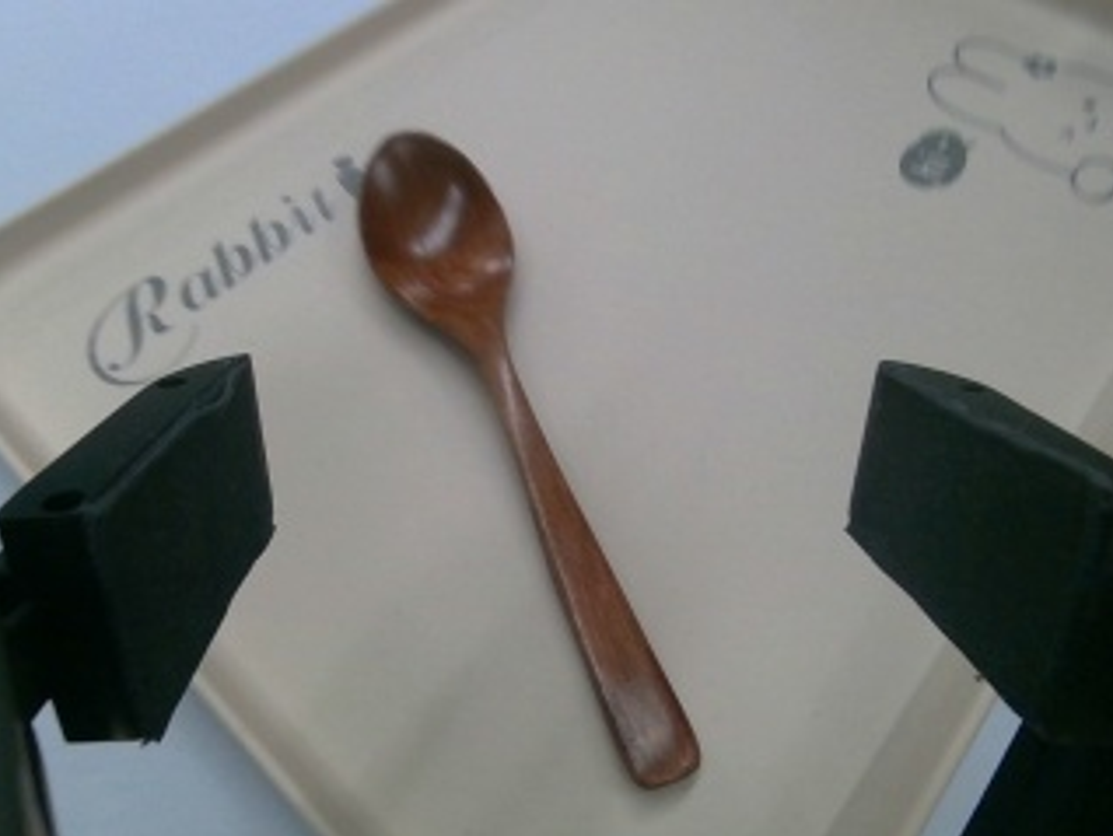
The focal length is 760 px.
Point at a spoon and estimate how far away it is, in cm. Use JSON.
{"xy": [435, 232], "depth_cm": 21.4}
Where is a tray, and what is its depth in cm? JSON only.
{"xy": [827, 183], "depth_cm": 24.5}
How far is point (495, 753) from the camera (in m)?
0.159
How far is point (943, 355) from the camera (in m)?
0.212
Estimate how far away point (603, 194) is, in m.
0.242
